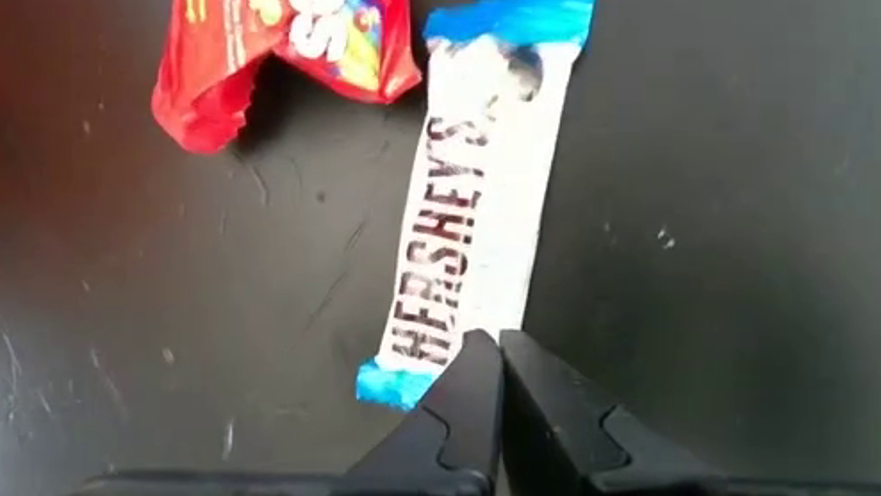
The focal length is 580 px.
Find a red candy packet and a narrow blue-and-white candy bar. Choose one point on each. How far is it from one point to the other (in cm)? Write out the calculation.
Red candy packet: at (284, 13), depth ≈ 10.8 cm
Narrow blue-and-white candy bar: at (471, 182), depth ≈ 12.3 cm
Offset in the image plane ≈ 4.7 cm
Depth offset = 12.3 - 10.8 = 1.5 cm
Total distance = √(offset in the image plane² + depth offset²) = √(4.7² + 1.5²) = 4.9 cm
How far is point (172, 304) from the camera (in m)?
0.142
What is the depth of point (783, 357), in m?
0.115
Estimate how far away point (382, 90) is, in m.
0.116
